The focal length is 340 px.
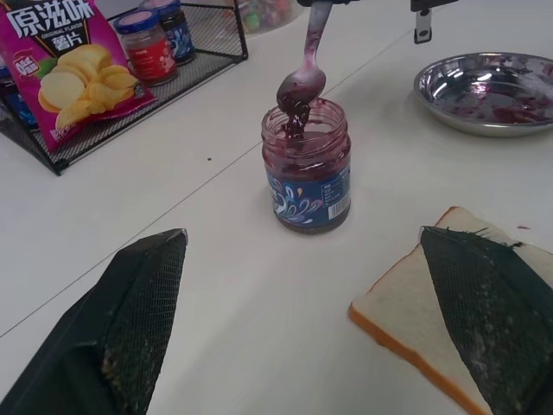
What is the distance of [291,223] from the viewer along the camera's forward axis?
24.8 centimetres

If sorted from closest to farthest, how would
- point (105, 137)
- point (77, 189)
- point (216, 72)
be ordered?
point (77, 189) < point (105, 137) < point (216, 72)

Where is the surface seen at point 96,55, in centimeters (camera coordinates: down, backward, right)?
(-16.8, -37.2, -19.8)

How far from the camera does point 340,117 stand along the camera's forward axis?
215mm

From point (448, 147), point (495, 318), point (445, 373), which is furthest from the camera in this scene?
point (448, 147)

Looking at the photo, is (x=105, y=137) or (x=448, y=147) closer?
(x=448, y=147)

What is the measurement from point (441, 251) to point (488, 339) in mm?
26

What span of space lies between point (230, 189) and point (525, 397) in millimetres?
265

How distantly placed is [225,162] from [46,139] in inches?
8.82

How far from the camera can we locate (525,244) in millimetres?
216

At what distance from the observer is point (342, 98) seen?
0.390 metres

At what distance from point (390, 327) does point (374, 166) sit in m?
0.151

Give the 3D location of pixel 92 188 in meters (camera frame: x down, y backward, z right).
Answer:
(-0.020, -0.342, -0.184)

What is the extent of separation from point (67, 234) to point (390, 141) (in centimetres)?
30.3

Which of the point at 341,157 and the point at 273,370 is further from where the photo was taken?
the point at 341,157

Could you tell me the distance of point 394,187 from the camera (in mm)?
277

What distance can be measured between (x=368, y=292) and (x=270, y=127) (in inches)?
4.75

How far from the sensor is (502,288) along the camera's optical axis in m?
0.065

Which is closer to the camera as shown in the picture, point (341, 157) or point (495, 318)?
point (495, 318)

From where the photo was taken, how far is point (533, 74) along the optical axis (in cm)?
33.1

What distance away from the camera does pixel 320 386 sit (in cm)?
18.1

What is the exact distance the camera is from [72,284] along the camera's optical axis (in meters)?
0.258

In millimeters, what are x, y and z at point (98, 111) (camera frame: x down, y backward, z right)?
(-115, -402, -210)
